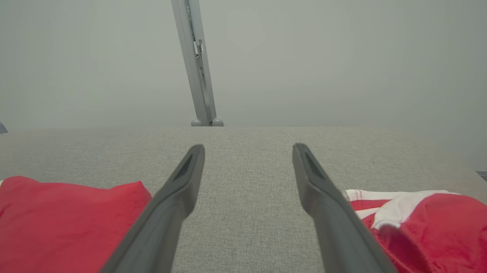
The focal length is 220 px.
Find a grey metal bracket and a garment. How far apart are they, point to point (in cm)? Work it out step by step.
Grey metal bracket: at (186, 11), depth ≈ 61.4 cm
Garment: at (442, 233), depth ≈ 18.5 cm
Gap in the image plane ≈ 54.8 cm
Depth gap = 61.4 − 18.5 = 42.9 cm
Straight-line distance = √(gap in the image plane² + depth gap²) = √(54.8² + 42.9²) = 69.6 cm
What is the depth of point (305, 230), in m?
0.23
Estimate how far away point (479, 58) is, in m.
0.54
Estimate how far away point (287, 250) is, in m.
0.21
